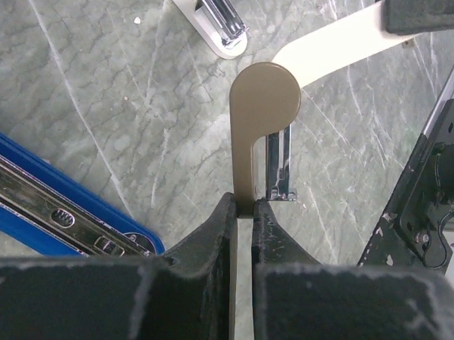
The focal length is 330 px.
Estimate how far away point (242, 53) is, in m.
0.233
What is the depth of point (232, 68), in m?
0.227
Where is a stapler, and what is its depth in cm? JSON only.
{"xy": [19, 190], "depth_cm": 13.0}
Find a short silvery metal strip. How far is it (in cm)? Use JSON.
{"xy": [278, 163], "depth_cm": 13.5}
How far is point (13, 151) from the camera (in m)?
0.147
